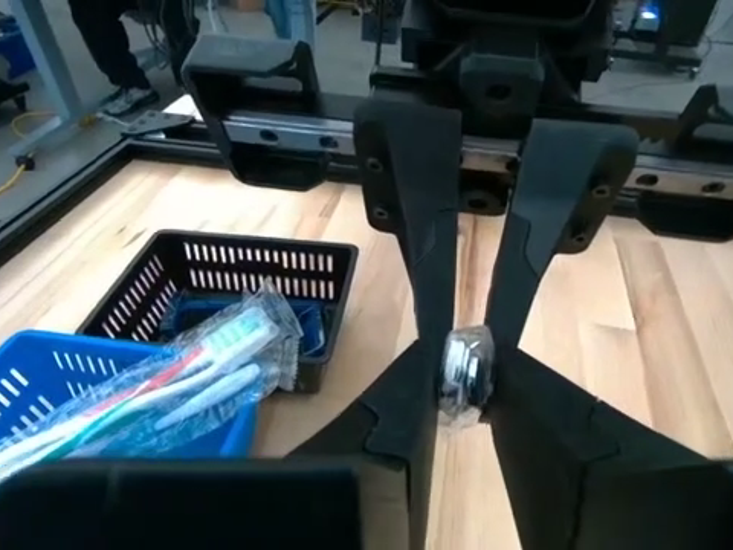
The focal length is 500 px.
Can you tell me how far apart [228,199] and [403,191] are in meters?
0.42

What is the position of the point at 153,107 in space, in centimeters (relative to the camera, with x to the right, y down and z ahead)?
(-107.8, -85.3, 264.3)

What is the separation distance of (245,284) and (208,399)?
0.14 m

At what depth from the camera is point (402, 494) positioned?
5.8 cm

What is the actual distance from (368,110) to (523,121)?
0.05 metres

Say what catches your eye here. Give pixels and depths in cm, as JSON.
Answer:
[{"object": "blue bin", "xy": [31, 388], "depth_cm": 30.9}]

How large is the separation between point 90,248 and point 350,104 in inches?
15.03

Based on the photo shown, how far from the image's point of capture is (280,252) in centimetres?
37.9

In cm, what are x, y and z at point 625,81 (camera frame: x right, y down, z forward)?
(167.9, -125.7, 304.8)

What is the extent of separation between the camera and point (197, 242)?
1.263 feet

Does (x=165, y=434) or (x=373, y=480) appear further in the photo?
(x=165, y=434)

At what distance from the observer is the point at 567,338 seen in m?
0.36

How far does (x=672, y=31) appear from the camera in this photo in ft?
10.18

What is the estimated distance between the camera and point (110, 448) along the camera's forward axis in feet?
0.87

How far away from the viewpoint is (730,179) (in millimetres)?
138

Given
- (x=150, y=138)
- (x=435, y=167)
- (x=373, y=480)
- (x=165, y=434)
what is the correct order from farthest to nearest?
(x=150, y=138), (x=165, y=434), (x=435, y=167), (x=373, y=480)

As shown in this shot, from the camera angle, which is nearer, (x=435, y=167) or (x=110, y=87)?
(x=435, y=167)

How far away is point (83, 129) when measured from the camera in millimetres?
2533
